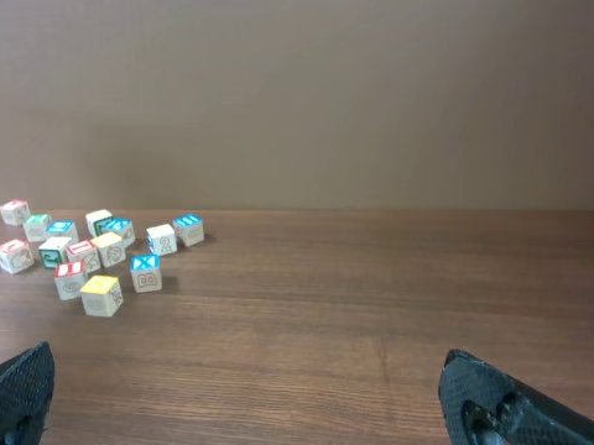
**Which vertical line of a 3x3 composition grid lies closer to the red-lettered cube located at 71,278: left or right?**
left

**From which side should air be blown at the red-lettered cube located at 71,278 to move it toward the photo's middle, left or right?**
left

